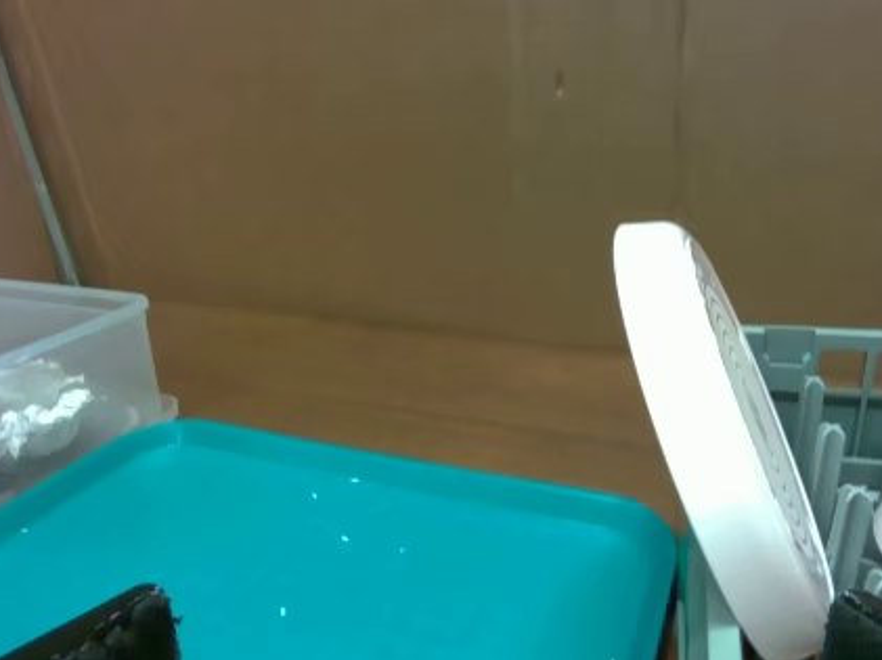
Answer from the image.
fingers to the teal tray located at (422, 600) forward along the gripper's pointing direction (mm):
205
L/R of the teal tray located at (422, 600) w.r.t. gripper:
left
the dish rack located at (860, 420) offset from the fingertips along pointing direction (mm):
294
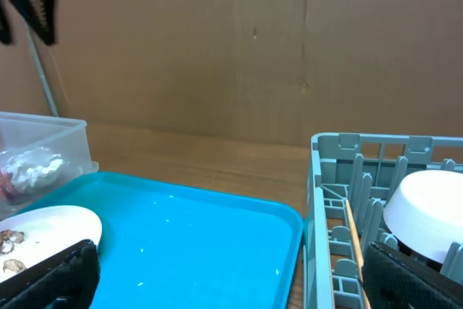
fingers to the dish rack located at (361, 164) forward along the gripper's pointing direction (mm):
277
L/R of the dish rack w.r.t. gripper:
right
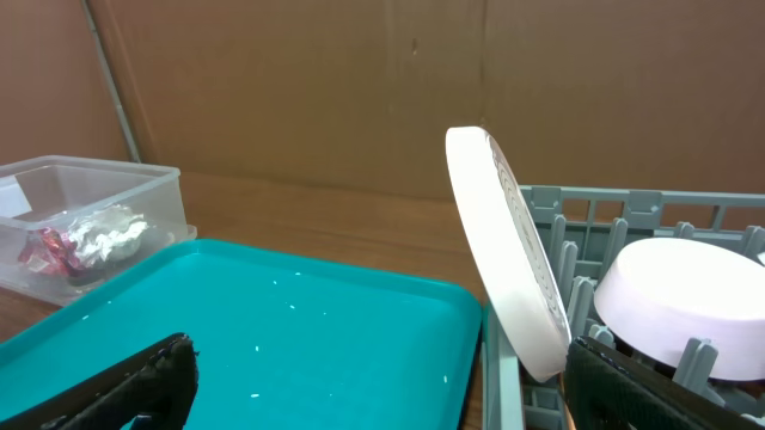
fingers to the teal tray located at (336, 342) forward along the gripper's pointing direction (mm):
205
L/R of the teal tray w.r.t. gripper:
left
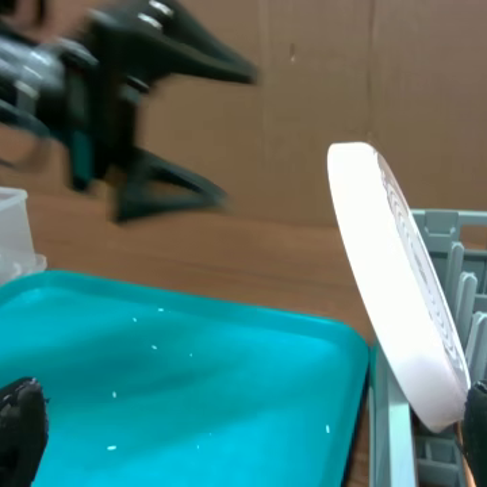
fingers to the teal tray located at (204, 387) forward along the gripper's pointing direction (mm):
205
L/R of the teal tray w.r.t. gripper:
left
